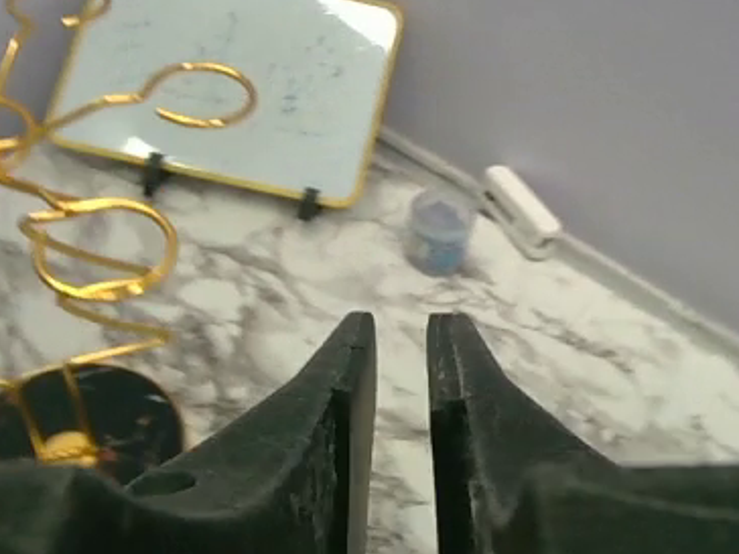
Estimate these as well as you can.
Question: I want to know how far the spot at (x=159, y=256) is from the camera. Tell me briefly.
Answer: Depth: 706 mm.

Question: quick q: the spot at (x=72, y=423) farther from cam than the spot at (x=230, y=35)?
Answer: no

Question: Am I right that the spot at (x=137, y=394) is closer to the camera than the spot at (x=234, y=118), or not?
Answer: yes

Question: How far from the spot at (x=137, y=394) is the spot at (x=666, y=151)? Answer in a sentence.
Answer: I get 465 mm.

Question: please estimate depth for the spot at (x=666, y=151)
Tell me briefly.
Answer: About 660 mm from the camera.

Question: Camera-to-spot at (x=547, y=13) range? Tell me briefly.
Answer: Looks like 661 mm.

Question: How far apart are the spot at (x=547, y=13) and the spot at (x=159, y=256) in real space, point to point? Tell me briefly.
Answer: Straight line: 393 mm.

